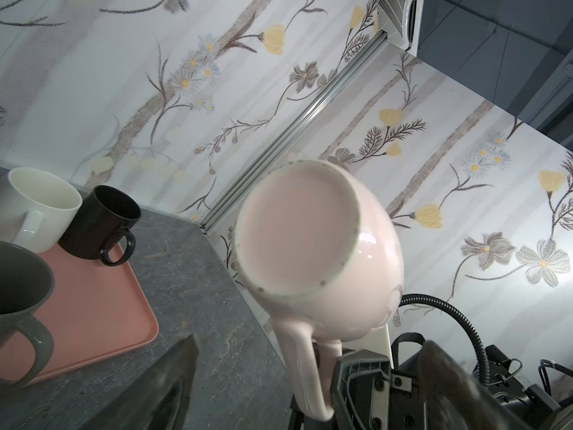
To set a sponge in the opposite half of the image from the white mug @ column 31, row 200, should the robot put it in the right or left half? Format: JSON
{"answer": "right"}
Moving the tray @ column 96, row 314 which way, right or left, would make it less off-centre in the picture? Format: JSON
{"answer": "right"}
